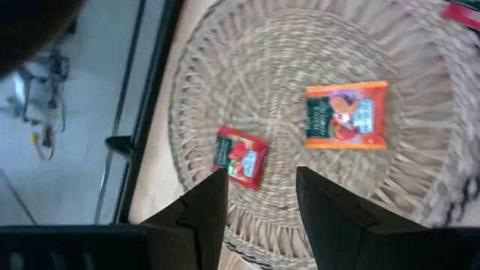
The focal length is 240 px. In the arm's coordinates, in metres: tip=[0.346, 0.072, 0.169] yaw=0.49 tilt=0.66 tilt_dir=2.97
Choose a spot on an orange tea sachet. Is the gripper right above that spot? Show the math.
Orange tea sachet: at (346, 106)
Where the gripper would land: (335, 160)
Offset right in the picture ~ 0.013 m
Offset up in the picture ~ 0.054 m
Picture right, in the arm's axes = (cos(yaw), sin(yaw)) = (cos(0.49), sin(0.49)) = (0.882, 0.471)
Picture up, in the arm's axes = (-sin(yaw), cos(yaw)) = (-0.471, 0.882)
Move = offset right * picture right + offset up * picture up = 0.013 * (0.882, 0.471) + 0.054 * (-0.471, 0.882) = (-0.014, 0.054) m
New position = tip + move = (0.346, 0.072) + (-0.014, 0.054) = (0.332, 0.126) m
Length of the move = sqrt((-0.014)**2 + 0.054**2) = 0.056 m
Lined up (within 0.02 m)? 0.056 >= 0.02, so no
